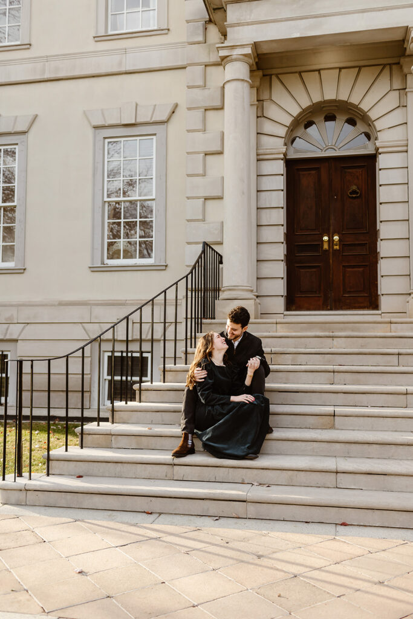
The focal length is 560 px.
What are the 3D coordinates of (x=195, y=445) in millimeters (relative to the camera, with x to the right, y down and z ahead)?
(-105, 1246, 5160)

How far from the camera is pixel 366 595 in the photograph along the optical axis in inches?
120

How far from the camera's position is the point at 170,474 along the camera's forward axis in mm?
4867

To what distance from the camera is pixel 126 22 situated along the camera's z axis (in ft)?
33.4

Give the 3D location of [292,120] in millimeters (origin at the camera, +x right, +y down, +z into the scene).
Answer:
(1397, -3075, 9148)

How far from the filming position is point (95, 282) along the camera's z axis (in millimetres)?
9812

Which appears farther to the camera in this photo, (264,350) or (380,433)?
(264,350)

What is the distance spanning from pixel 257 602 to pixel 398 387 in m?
3.28

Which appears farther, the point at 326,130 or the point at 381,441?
the point at 326,130

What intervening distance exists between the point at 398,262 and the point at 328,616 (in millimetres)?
6647

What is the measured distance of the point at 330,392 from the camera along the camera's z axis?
5.73m

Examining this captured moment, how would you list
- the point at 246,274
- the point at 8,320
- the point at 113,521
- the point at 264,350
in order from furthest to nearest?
the point at 8,320
the point at 246,274
the point at 264,350
the point at 113,521

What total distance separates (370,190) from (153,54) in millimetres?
4444

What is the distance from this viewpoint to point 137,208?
9953 millimetres

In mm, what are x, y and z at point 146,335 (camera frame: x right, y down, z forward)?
(-1013, 430, 9414)

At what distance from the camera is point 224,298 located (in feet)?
26.7

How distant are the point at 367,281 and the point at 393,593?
21.3 ft

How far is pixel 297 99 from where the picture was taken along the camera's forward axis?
913 centimetres

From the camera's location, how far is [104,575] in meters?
3.36

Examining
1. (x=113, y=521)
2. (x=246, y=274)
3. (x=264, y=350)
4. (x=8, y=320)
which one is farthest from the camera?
(x=8, y=320)

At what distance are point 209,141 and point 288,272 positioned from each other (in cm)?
254

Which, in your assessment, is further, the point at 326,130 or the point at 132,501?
the point at 326,130

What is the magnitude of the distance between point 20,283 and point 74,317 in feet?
4.17
